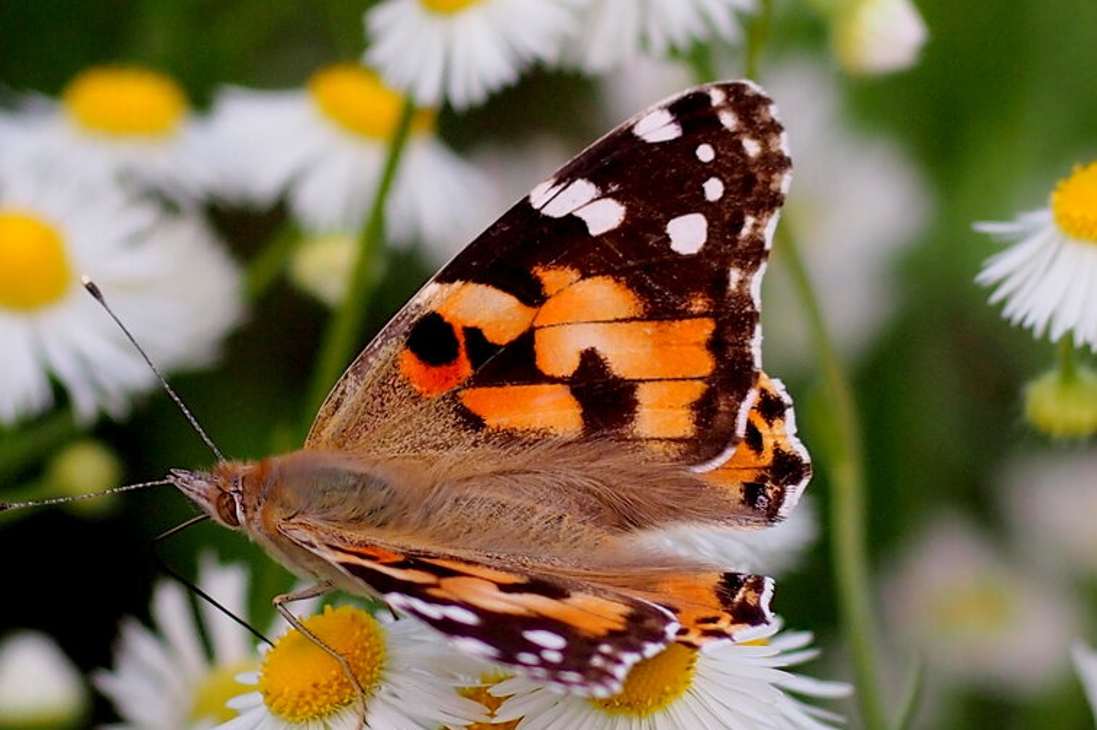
Operator: Tell me how far it is between the white daisy flower at pixel (22, 291) and the butterfly at pixel (561, 416). Tell me briefly.
Robot: My estimate is 0.04 metres.
Operator: The butterfly at pixel (561, 416) or the white daisy flower at pixel (22, 291): which one is farther away from the camera? Tell me briefly.
Robot: The white daisy flower sits farther back.
